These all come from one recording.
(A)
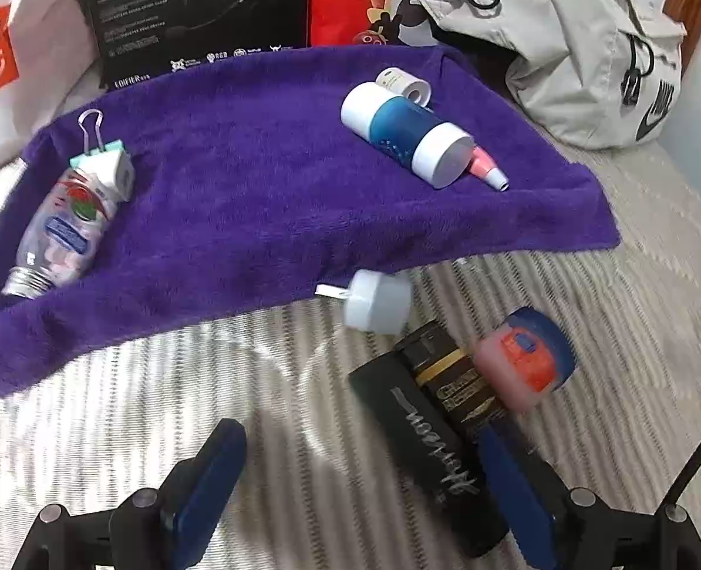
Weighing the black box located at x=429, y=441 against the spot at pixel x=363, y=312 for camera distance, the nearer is the black box located at x=429, y=441.
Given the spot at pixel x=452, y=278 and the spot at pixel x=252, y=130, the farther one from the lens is the spot at pixel x=252, y=130.
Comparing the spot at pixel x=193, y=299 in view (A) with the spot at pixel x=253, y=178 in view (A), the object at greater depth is the spot at pixel x=253, y=178 in view (A).
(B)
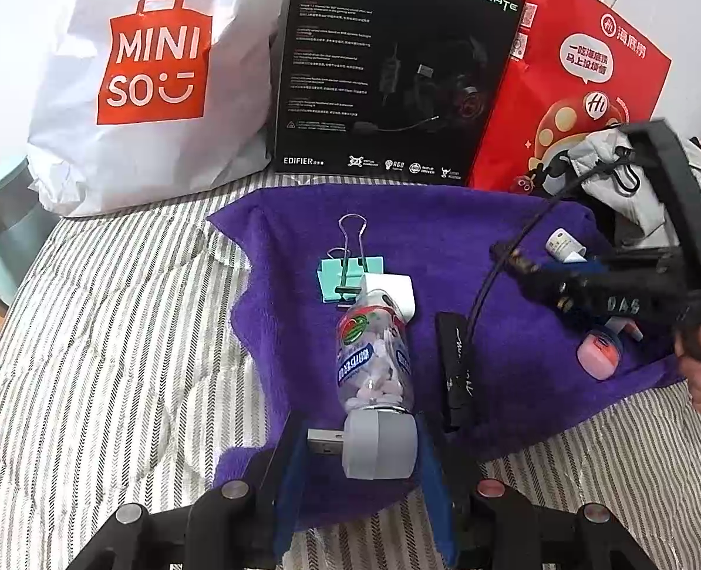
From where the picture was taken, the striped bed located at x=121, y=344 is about 0.19 meters away.
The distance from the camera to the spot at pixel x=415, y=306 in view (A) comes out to 0.15 meters.
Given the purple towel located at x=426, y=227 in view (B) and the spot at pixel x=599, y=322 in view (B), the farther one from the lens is the purple towel located at x=426, y=227 in view (B).
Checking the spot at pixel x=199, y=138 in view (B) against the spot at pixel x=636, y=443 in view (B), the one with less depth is the spot at pixel x=636, y=443 in view (B).
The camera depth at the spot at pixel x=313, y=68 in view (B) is 0.28 meters.
